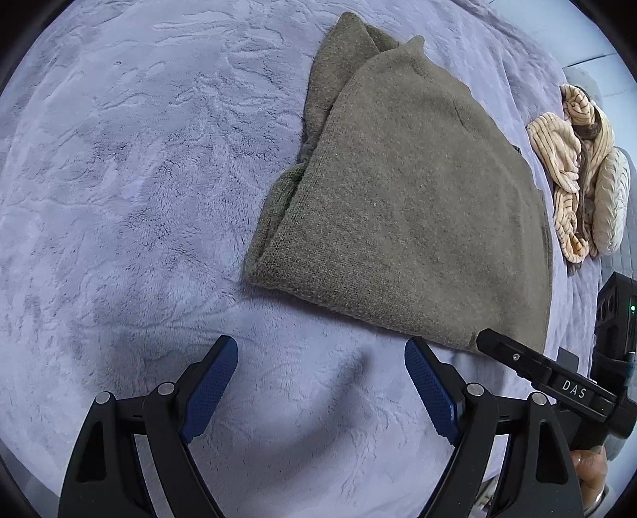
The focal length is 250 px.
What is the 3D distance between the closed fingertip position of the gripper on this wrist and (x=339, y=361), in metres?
0.03

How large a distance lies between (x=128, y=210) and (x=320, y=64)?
16.3 cm

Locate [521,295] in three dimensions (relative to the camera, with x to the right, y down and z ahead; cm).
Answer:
(22.4, 2.7, 20.6)

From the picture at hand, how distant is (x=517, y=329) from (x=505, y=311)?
0.04 m

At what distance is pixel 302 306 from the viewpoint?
0.14 meters

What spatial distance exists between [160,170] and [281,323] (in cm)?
10.8

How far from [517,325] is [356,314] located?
8.50 inches

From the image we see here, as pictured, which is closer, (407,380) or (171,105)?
(171,105)

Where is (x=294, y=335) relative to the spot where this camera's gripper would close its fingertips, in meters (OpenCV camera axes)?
(-0.014, 0.001, 0.003)

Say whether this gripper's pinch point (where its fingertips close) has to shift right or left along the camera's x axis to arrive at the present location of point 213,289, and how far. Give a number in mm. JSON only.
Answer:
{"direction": "left", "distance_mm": 54}

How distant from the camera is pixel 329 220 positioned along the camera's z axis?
0.379 ft

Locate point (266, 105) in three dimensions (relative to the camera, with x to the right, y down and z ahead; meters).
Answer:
(-0.034, -0.104, 0.127)

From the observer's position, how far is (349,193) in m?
0.12

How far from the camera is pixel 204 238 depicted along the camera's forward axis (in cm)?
11.5

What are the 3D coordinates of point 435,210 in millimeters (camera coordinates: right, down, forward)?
(82, -43, 159)

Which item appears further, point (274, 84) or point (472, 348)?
point (472, 348)

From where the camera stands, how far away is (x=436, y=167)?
161 mm

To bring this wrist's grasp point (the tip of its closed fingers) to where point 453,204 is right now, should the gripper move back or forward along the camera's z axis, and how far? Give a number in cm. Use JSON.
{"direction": "forward", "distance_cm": 3.7}

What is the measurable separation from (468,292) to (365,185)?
122 millimetres

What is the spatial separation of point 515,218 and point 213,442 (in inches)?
13.32

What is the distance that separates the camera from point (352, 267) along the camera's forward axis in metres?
0.12

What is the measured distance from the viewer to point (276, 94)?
12.9 cm

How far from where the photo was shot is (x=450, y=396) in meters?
0.07

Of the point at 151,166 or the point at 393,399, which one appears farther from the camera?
the point at 393,399

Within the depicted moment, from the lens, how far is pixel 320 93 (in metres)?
0.14
